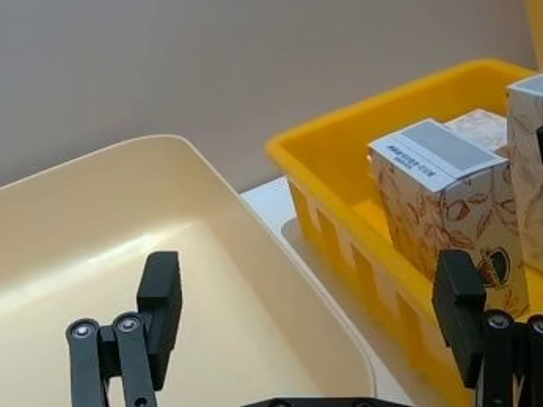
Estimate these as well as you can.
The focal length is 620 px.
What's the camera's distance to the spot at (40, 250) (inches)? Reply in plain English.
It's roughly 18.0 in from the lens.
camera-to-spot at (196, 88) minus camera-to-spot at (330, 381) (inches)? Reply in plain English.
It's 7.5 in deeper.
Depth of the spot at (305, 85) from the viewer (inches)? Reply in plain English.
I'd say 19.7 in.
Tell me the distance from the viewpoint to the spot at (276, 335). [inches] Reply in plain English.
Around 13.2 in.
